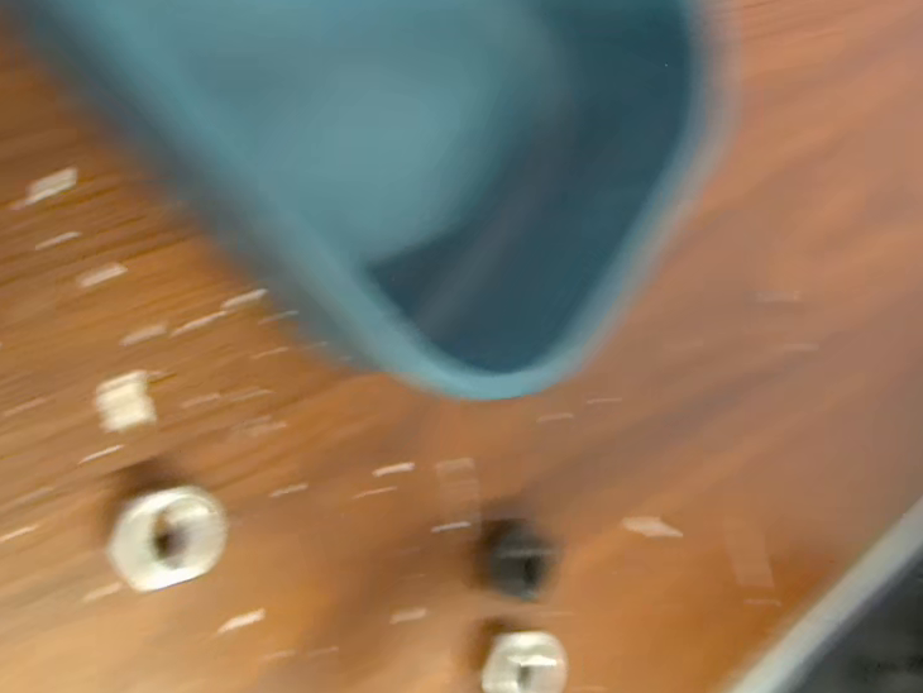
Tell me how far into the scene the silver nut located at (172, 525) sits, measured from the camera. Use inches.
9.4

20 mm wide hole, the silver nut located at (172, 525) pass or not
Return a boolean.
false

